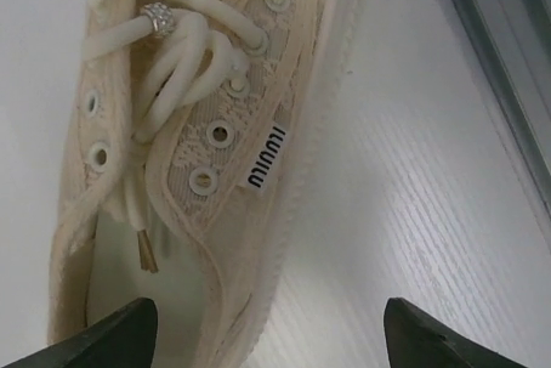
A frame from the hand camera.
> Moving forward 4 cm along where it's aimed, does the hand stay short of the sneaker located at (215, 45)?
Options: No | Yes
Yes
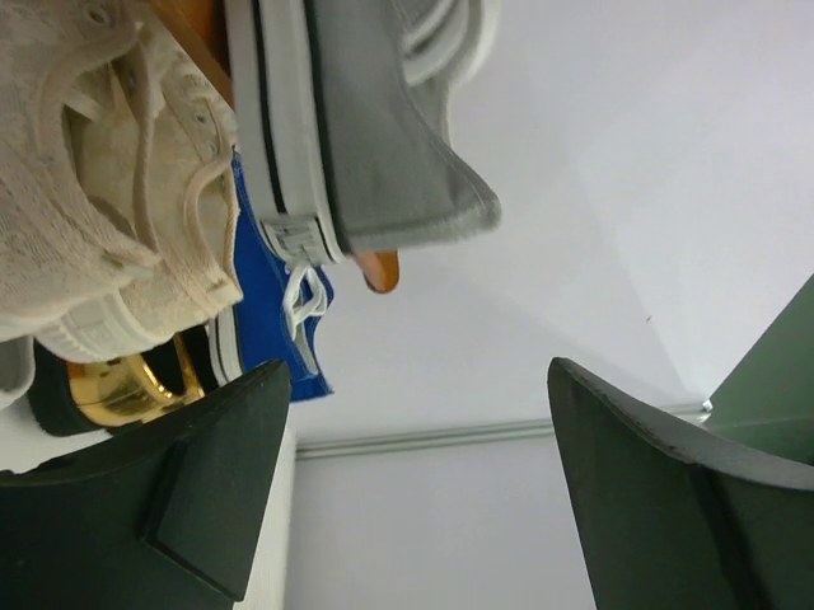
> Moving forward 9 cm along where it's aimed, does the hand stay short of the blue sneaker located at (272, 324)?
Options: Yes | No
Yes
